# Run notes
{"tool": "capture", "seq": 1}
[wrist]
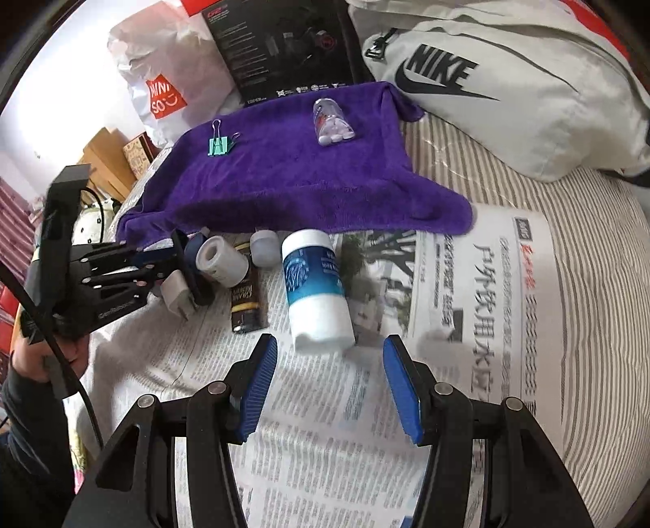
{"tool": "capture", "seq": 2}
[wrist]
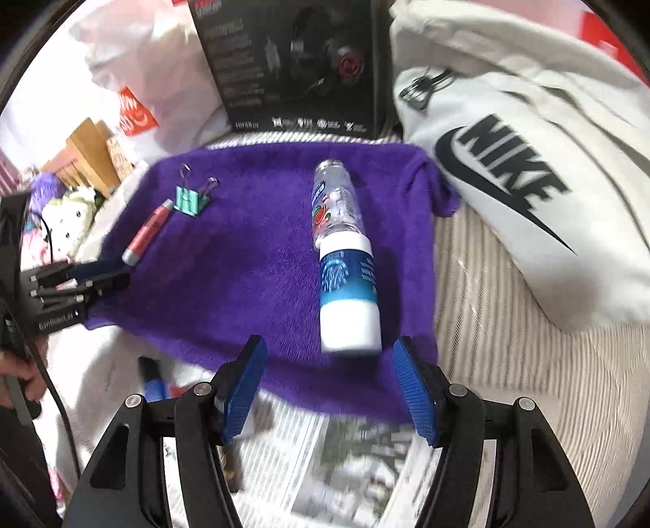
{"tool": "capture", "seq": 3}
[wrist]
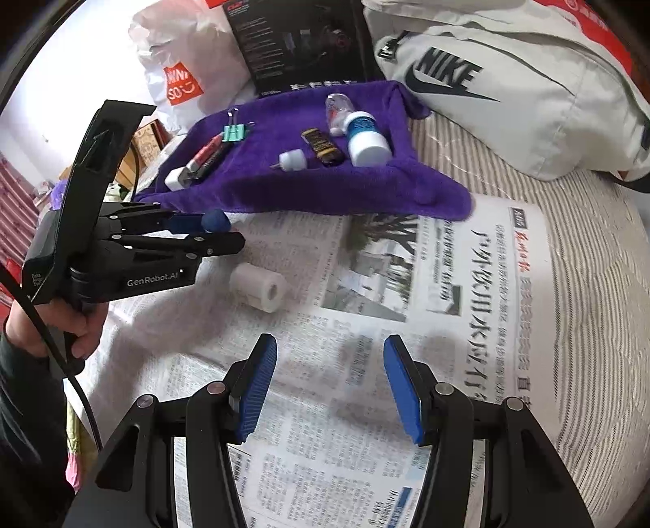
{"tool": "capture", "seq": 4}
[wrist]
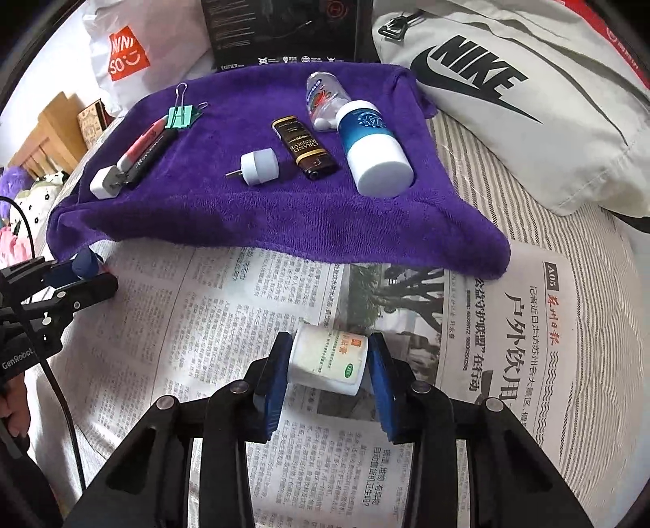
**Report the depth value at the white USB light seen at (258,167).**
15 cm

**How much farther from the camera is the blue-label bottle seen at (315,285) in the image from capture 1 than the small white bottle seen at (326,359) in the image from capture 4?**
4 cm

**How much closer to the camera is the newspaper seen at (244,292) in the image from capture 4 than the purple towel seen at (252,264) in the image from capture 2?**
6 cm

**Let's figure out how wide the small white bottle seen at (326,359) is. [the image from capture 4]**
3 cm

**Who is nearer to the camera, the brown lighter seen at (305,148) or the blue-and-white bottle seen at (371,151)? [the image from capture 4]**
The blue-and-white bottle

